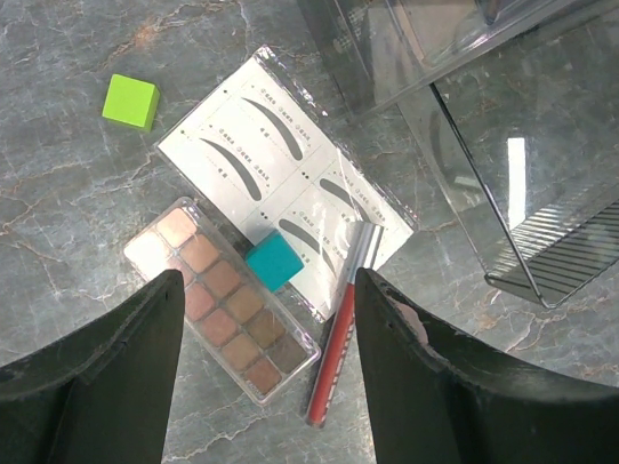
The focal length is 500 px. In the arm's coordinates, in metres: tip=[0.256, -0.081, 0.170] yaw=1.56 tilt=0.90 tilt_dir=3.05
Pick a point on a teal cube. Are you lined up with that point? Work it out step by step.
Teal cube: pixel (274, 262)
Spot straight below the gripper: (244, 254)
Offset right in the picture ≈ 0.017 m
Offset up in the picture ≈ -0.005 m
Picture right, in the arm's axes = (cos(yaw), sin(yaw)) = (cos(1.56), sin(1.56)) = (0.011, 1.000)
Picture up, in the arm's axes = (-sin(yaw), cos(yaw)) = (-1.000, 0.011)
Move = offset right · picture right + offset up · picture up = 0.017 · (0.011, 1.000) + (-0.005) · (-1.000, 0.011) = (0.005, 0.017) m
Goal = tip + move = (0.256, -0.081) + (0.005, 0.017) = (0.261, -0.064) m
Length of the move = √(0.005² + 0.017²) = 0.018 m
Lined up (within 0.02 m)? 0.018 < 0.02, so yes
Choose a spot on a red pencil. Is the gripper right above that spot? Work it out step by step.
Red pencil: pixel (368, 231)
Spot straight below the gripper: (244, 254)
Offset right in the picture ≈ 0.079 m
Offset up in the picture ≈ 0.013 m
Picture right, in the arm's axes = (cos(yaw), sin(yaw)) = (cos(1.56), sin(1.56)) = (0.011, 1.000)
Picture up, in the arm's axes = (-sin(yaw), cos(yaw)) = (-1.000, 0.011)
Move = offset right · picture right + offset up · picture up = 0.079 · (0.011, 1.000) + 0.013 · (-1.000, 0.011) = (-0.012, 0.079) m
Goal = tip + move = (0.256, -0.081) + (-0.012, 0.079) = (0.244, -0.002) m
Length of the move = √((-0.012)² + 0.079²) = 0.080 m
Lined up (within 0.02 m)? 0.080 ≥ 0.02, so no
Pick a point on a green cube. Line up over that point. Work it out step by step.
Green cube: pixel (133, 94)
Spot straight below the gripper: (244, 254)
Offset right in the picture ≈ -0.063 m
Offset up in the picture ≈ 0.090 m
Picture right, in the arm's axes = (cos(yaw), sin(yaw)) = (cos(1.56), sin(1.56)) = (0.011, 1.000)
Picture up, in the arm's axes = (-sin(yaw), cos(yaw)) = (-1.000, 0.011)
Move = offset right · picture right + offset up · picture up = -0.063 · (0.011, 1.000) + 0.090 · (-1.000, 0.011) = (-0.091, -0.062) m
Goal = tip + move = (0.256, -0.081) + (-0.091, -0.062) = (0.165, -0.143) m
Length of the move = √((-0.091)² + (-0.062)²) = 0.110 m
Lined up before the move (within 0.02 m)? 0.110 ≥ 0.02, so no
